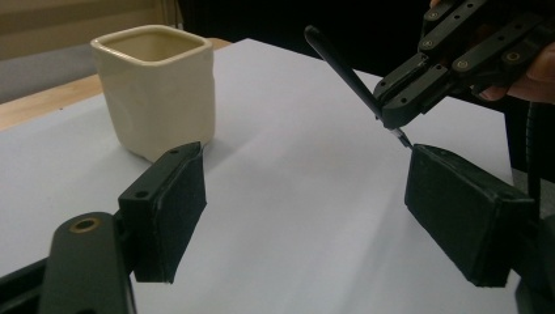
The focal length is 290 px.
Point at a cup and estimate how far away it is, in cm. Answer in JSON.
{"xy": [162, 97], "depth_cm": 22.9}
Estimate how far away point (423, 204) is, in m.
0.096
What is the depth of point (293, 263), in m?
0.216
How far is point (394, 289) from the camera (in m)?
0.208
